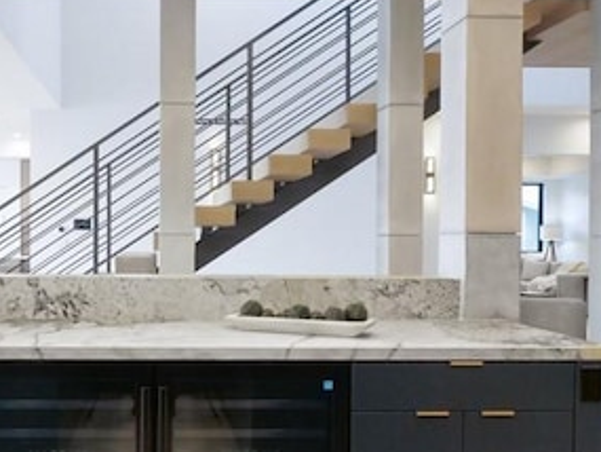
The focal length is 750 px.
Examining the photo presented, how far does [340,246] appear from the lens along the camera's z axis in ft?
29.6

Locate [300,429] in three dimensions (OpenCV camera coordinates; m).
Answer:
(-0.01, 0.66, 2.45)

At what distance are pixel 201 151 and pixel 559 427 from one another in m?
6.62

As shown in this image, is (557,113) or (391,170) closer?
(391,170)

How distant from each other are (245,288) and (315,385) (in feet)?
2.31

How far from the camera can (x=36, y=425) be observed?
2296 mm

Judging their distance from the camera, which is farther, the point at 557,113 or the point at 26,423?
the point at 557,113

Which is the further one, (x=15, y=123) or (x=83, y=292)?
(x=15, y=123)

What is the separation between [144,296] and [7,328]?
56 cm

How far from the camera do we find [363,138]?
21.6 feet

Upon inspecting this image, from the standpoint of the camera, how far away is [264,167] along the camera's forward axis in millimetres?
6367

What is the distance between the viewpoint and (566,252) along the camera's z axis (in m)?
12.1

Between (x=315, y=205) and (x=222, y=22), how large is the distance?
2567mm

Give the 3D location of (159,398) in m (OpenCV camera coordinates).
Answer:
(-0.45, 0.55, 2.33)

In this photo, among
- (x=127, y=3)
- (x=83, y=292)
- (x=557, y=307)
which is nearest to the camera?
(x=83, y=292)

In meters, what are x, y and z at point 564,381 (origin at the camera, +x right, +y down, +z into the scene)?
(0.84, 0.51, 2.60)

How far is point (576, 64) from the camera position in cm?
861

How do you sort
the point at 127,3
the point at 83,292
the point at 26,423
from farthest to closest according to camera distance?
1. the point at 127,3
2. the point at 83,292
3. the point at 26,423

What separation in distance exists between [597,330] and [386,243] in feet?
5.54

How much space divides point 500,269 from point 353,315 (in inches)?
32.5

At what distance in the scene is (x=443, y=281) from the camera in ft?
10.7

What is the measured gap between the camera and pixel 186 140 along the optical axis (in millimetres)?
5381

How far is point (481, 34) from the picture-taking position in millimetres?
3279
